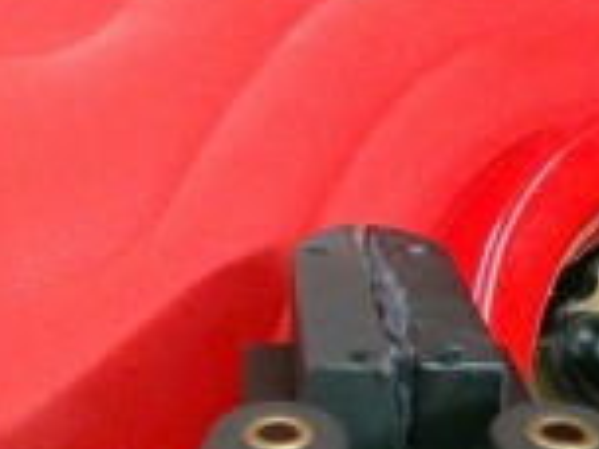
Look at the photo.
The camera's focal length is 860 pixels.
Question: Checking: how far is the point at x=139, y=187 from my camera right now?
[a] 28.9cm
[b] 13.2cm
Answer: b

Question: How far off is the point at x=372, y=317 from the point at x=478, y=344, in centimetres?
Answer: 1.1cm

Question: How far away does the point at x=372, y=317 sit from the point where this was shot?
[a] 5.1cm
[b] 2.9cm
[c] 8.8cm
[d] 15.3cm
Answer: c

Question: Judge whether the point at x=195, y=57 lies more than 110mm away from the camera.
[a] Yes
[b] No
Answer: a

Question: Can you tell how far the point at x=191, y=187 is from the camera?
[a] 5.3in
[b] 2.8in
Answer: a

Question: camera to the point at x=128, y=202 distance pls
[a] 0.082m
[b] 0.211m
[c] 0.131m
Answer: c

